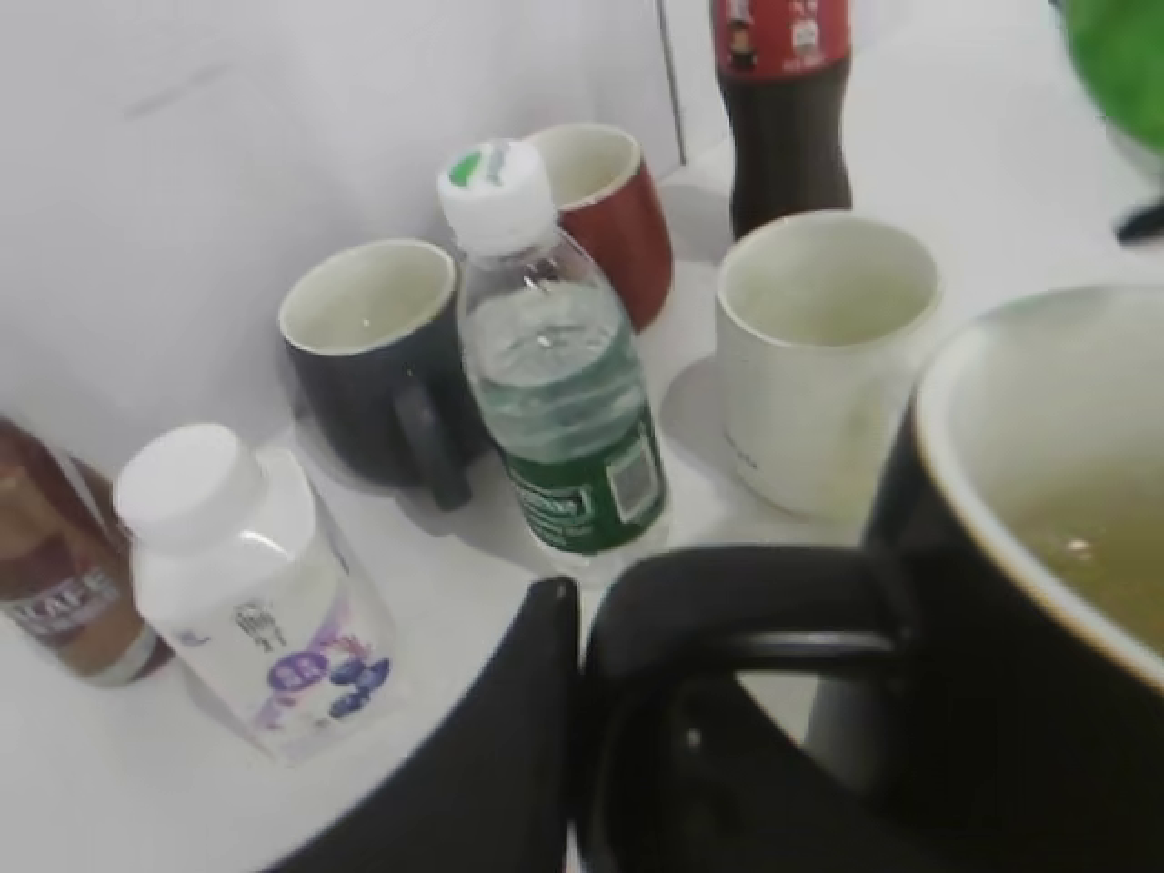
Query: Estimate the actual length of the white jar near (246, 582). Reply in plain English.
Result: It measures roughly 12.7 centimeters.
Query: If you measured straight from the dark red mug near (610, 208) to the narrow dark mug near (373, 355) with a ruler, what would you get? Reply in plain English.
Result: About 13.3 centimeters.
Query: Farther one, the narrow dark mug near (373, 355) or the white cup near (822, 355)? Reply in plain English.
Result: The narrow dark mug.
